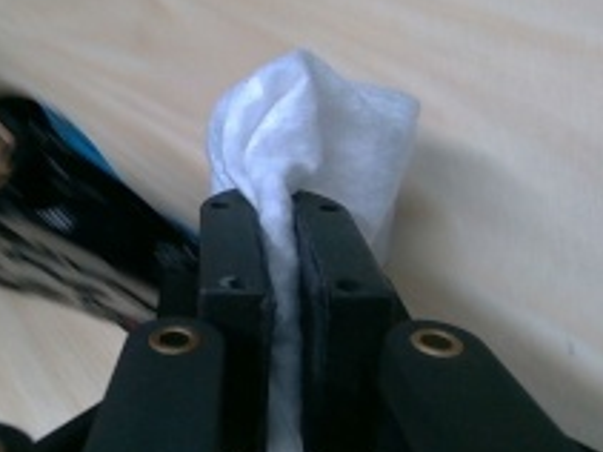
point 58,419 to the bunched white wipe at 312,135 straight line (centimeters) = 10
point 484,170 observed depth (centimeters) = 14
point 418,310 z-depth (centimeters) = 13
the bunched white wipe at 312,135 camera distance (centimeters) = 10
